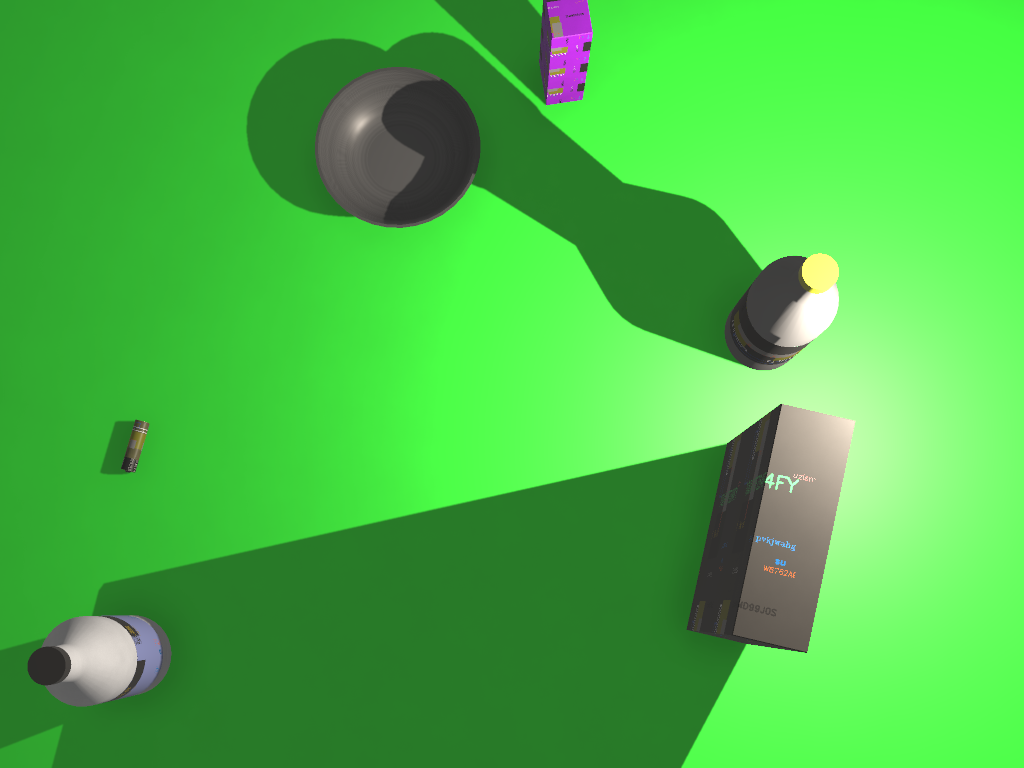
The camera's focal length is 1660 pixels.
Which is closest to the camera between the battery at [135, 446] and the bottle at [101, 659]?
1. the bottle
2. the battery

1

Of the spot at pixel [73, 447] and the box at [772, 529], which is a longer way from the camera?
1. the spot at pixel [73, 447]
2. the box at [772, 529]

1

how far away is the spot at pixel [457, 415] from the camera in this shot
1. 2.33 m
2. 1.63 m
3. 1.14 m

2

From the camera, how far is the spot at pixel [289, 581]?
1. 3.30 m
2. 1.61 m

2

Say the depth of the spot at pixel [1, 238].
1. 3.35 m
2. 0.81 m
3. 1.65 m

3

